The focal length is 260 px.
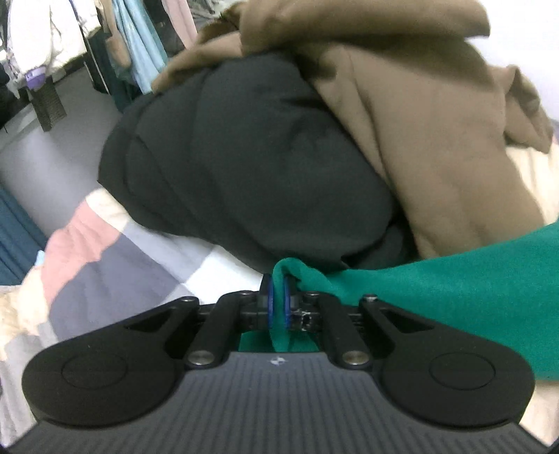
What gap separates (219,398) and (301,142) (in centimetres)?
19.1

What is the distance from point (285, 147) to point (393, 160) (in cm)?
8.6

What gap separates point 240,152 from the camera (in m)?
0.206

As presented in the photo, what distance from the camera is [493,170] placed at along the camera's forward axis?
15.8 cm

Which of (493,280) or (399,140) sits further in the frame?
(399,140)

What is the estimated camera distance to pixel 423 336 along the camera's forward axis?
65 millimetres

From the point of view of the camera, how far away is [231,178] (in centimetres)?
20.1

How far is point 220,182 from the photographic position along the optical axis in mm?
201

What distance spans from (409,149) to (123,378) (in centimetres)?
21.2

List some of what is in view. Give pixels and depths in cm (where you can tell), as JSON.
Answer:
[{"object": "tan garment", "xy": [419, 122], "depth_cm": 17.6}, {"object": "dark garment", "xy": [244, 157], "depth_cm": 20.4}, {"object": "green garment", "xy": [454, 300]}]

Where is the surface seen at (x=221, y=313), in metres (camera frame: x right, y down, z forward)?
(-0.022, 0.031, 0.087)

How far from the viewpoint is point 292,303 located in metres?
0.111

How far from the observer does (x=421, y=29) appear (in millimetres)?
168

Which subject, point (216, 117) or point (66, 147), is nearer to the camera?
point (216, 117)

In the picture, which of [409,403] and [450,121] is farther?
[450,121]

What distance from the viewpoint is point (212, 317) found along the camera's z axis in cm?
8.3

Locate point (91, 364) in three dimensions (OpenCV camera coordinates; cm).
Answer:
(-5.0, 3.7, 4.8)

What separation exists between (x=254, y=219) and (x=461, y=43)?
0.266 meters
